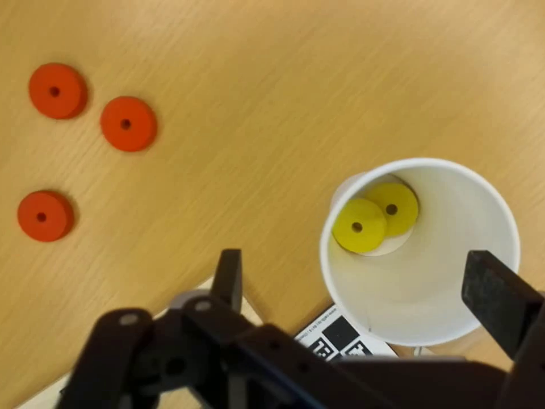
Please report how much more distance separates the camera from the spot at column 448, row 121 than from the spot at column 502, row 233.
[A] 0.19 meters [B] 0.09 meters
B
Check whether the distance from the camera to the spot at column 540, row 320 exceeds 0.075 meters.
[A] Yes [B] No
A
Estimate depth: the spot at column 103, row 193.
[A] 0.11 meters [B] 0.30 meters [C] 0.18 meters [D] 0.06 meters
B
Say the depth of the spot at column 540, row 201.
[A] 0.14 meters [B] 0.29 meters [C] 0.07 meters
B
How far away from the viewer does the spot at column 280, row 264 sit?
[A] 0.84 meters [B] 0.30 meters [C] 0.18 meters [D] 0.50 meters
B
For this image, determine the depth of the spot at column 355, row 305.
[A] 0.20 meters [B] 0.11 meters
A
